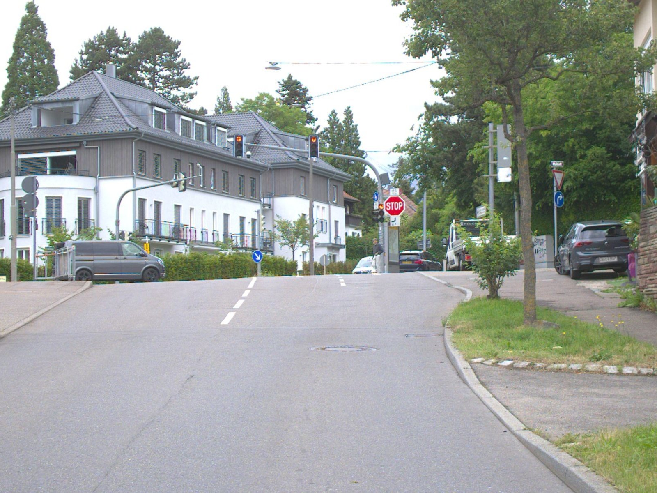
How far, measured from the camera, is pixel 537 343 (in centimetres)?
1620

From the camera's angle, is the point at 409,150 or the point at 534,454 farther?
the point at 409,150

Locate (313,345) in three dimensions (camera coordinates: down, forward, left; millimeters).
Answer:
(1273, 18294, 195)

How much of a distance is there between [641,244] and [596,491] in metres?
21.7

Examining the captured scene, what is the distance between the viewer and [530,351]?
51.2ft

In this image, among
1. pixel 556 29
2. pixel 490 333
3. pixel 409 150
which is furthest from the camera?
pixel 409 150

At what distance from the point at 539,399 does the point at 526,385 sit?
956mm

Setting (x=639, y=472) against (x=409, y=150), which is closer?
(x=639, y=472)

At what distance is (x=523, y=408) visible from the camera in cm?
1178

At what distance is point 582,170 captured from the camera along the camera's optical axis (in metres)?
52.4

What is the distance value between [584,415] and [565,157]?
43.2 meters

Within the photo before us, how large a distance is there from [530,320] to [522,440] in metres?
9.16

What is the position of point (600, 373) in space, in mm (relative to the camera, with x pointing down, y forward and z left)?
(1251, 14026, -2700)

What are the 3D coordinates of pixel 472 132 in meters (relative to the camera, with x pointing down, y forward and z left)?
(-5.52, 68.75, -7.01)

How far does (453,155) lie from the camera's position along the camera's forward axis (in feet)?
227

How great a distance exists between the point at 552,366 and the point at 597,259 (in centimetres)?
2156

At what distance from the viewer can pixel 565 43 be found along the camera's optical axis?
54.8 ft

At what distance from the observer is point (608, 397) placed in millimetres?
12521

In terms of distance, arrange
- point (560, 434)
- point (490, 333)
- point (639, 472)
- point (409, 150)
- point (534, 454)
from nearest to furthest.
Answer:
1. point (639, 472)
2. point (534, 454)
3. point (560, 434)
4. point (490, 333)
5. point (409, 150)

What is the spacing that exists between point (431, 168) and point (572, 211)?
672 inches

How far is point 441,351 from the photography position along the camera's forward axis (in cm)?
1733

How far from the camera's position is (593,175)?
52591 millimetres

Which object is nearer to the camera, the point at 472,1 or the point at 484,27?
the point at 472,1
